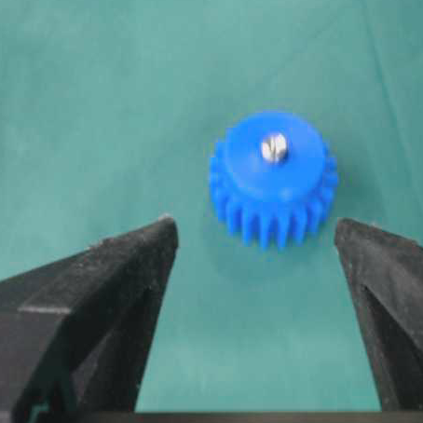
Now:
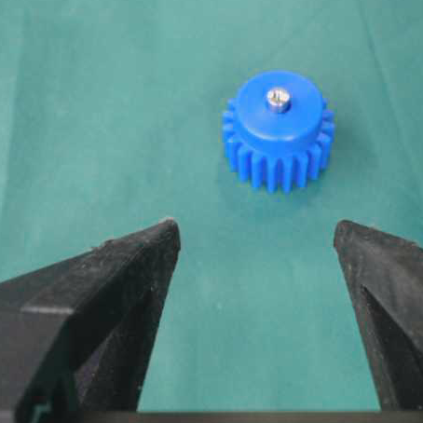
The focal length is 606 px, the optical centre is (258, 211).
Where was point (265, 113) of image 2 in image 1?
[258, 162]
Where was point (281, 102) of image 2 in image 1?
[278, 150]
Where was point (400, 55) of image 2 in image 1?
[410, 84]
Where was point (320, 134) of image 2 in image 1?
[321, 186]
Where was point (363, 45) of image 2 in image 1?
[369, 71]
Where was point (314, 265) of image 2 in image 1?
[313, 337]
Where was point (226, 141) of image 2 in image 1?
[213, 190]
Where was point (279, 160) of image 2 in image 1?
[274, 214]
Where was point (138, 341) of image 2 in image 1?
on the gripper
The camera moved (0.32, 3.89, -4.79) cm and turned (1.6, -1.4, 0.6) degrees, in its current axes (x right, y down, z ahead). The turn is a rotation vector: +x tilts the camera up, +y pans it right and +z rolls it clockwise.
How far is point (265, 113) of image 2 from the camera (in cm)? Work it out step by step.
Same point in image 1: (258, 162)
Lens distortion: small
With the camera's turn undone = (258, 162) rotated by (-1.6, 1.4, -0.6) degrees = (272, 179)
Parallax in y = 179 - 113 = 66 px
Pixels from centre = 179 - 211 = -32 px
Depth = (focal length · move down - pixels from centre · move ahead) / parallax = (606 · 3.89 - (-32) · (-4.79)) / 66 = (2357.34 - 153.28) / 66 = 2204.06 / 66 = 33.4 cm
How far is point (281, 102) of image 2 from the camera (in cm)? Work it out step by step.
Same point in image 1: (278, 150)
Lens distortion: small
With the camera's turn undone = (278, 150) rotated by (-1.6, 1.4, -0.6) degrees = (292, 167)
Parallax in y = 167 - 102 = 65 px
Pixels from centre = 167 - 211 = -44 px
Depth = (focal length · move down - pixels from centre · move ahead) / parallax = (606 · 3.89 - (-44) · (-4.79)) / 65 = (2357.34 - 210.76) / 65 = 2146.58 / 65 = 33.0 cm
